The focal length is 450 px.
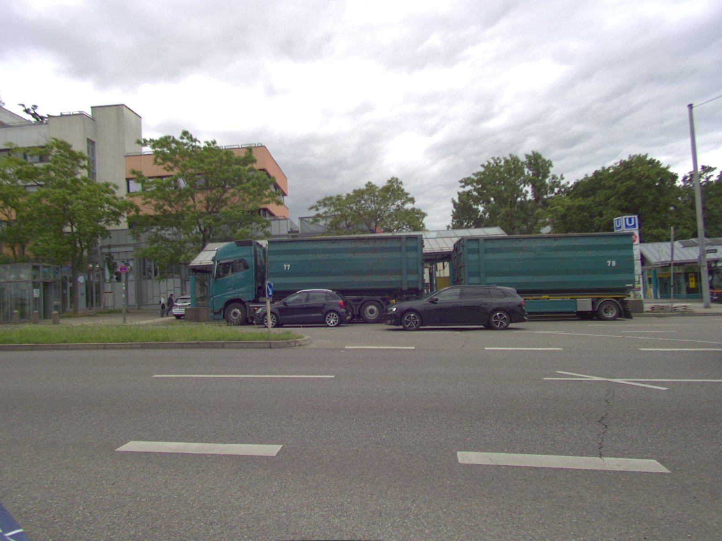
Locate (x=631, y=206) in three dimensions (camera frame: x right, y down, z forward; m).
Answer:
(30.66, -7.08, 53.25)

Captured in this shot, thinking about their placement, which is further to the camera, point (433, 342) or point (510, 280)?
point (510, 280)

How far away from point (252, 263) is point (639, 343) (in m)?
17.0

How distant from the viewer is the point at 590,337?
11402mm

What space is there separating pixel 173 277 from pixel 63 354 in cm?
3196

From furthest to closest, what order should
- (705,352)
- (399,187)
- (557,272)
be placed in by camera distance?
(399,187), (557,272), (705,352)

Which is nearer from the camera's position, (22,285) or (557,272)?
(557,272)

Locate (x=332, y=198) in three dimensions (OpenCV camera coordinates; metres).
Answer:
(-2.24, -5.47, 35.13)

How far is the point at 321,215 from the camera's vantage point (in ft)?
116

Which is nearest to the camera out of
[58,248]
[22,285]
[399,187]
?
[22,285]

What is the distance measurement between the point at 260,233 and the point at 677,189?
46.1 meters

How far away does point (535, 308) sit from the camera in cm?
1436

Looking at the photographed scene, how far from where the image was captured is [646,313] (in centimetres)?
1936

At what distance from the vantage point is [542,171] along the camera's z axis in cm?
6275

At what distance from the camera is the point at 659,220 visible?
52.0 m

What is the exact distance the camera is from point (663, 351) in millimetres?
8834

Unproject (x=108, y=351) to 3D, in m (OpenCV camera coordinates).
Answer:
(-5.85, 1.84, 10.14)

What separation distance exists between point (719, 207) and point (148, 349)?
210 feet

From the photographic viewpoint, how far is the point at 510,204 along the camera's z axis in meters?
67.4

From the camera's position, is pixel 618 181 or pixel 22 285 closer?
pixel 22 285

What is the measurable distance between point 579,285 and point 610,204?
40.9 metres

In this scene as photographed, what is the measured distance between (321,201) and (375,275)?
16134mm

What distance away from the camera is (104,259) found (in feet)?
133
